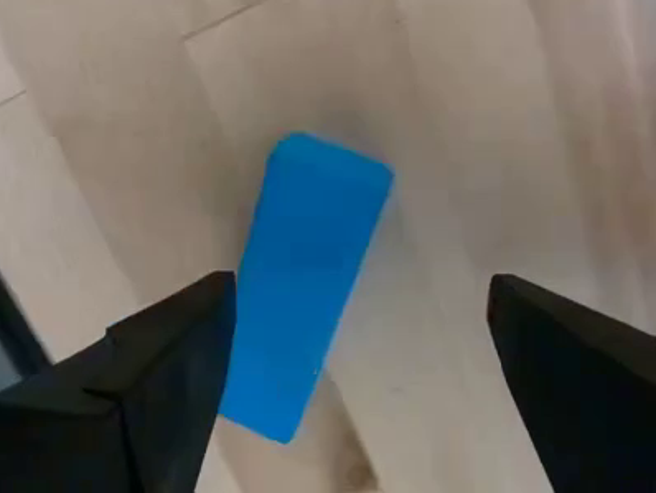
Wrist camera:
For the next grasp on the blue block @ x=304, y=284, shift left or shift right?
I'd say left.
